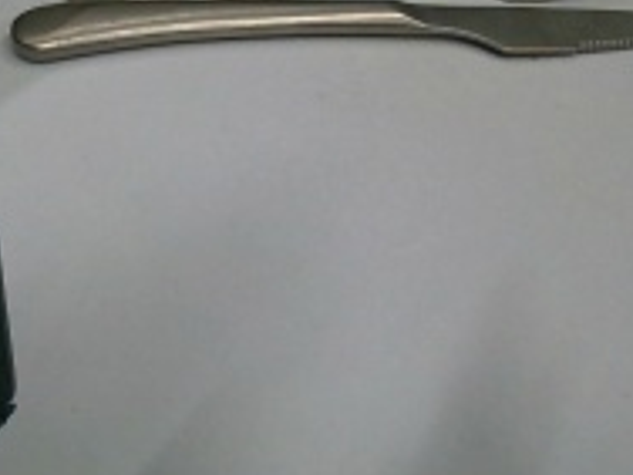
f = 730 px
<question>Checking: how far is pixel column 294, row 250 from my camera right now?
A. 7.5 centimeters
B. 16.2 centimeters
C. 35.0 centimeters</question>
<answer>B. 16.2 centimeters</answer>
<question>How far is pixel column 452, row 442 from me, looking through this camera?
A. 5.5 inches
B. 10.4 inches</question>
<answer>A. 5.5 inches</answer>
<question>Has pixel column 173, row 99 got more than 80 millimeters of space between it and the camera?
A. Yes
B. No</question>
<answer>A. Yes</answer>
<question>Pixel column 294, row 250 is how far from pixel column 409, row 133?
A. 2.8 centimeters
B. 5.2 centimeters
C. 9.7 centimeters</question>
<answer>B. 5.2 centimeters</answer>
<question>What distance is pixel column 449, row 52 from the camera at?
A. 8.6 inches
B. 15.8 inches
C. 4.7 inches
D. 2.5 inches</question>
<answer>A. 8.6 inches</answer>
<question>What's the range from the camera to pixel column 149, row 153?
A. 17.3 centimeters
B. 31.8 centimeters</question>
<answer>A. 17.3 centimeters</answer>
